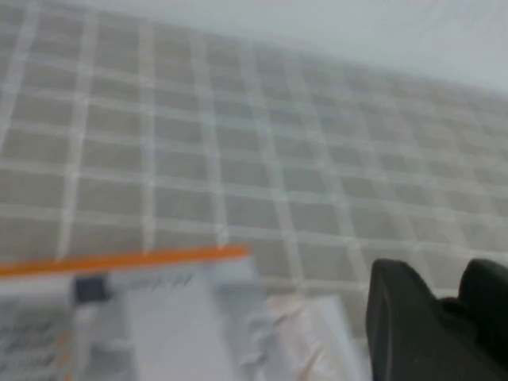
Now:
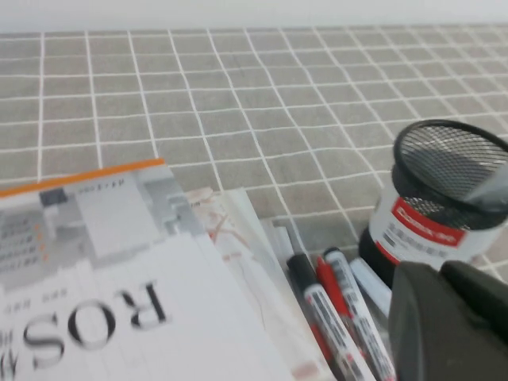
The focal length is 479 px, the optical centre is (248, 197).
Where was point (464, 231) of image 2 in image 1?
out of view
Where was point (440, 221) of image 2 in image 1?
out of view
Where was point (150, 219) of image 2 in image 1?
[224, 354]
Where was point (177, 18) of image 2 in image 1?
[267, 29]
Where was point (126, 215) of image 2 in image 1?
[191, 340]
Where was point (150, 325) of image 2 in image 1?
out of view
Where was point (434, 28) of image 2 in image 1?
out of view
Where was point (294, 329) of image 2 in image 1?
out of view
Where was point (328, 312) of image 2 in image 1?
out of view
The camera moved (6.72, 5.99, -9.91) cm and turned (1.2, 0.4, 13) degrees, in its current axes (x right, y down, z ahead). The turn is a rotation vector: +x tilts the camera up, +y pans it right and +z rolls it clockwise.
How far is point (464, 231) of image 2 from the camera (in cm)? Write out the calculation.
Match in image 1: out of view, so can't triangulate
Depth ≈ 30.3 cm
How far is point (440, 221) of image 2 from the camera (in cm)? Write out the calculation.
Match in image 1: out of view, so can't triangulate
Depth ≈ 30.2 cm
